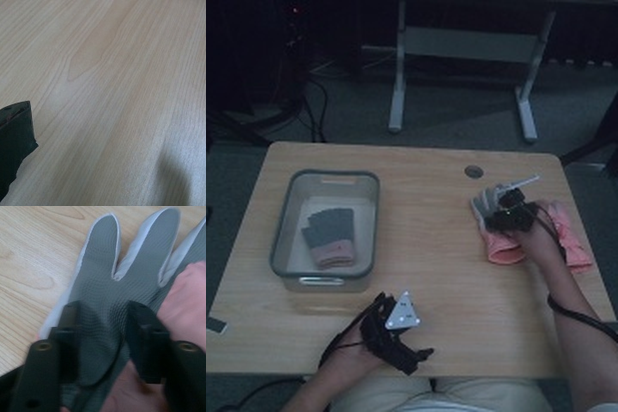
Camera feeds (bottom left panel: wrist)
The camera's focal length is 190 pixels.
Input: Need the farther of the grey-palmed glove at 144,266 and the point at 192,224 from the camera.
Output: point at 192,224
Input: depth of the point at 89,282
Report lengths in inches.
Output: 4.0
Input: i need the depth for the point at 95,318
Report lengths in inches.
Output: 4.0
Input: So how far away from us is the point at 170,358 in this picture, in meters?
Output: 0.070
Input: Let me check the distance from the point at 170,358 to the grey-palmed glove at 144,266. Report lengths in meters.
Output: 0.062
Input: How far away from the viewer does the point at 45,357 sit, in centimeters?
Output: 6.2
